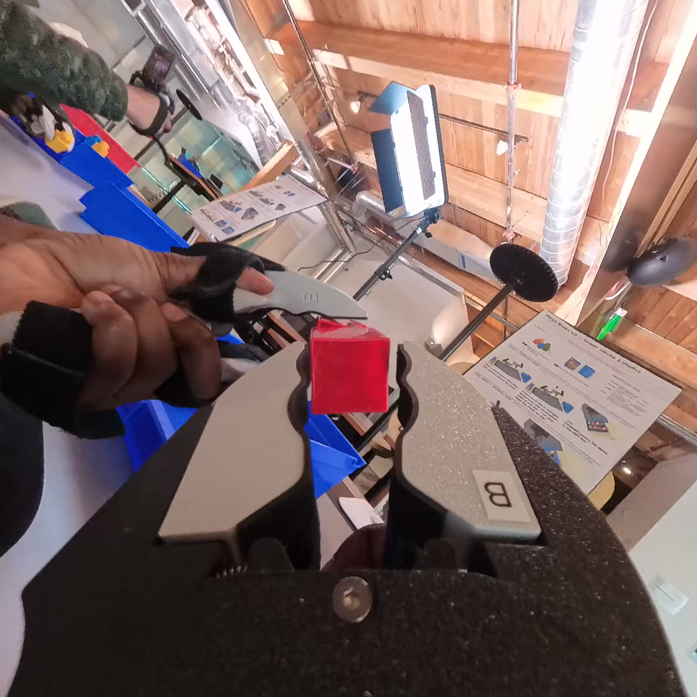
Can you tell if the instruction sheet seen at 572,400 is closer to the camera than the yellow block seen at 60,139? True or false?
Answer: true
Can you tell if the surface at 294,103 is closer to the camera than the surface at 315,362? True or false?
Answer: false
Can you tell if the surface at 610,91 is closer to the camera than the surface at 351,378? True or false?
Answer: false
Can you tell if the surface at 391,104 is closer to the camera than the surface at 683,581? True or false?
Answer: true
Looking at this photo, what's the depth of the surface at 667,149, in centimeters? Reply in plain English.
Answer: Roughly 153.4 centimetres.
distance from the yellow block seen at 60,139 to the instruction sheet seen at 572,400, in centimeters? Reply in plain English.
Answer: I'd say 145.4 centimetres.
